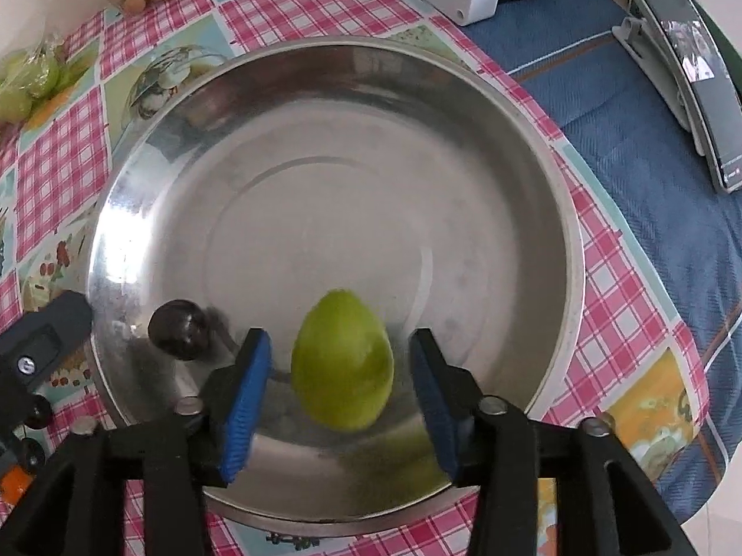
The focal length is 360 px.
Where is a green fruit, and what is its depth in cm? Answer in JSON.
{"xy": [343, 362], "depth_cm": 11.7}
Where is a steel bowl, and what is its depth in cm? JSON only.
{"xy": [310, 168], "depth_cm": 18.5}
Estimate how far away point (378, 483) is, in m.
0.119
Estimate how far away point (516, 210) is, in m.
0.145
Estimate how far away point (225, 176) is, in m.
0.190
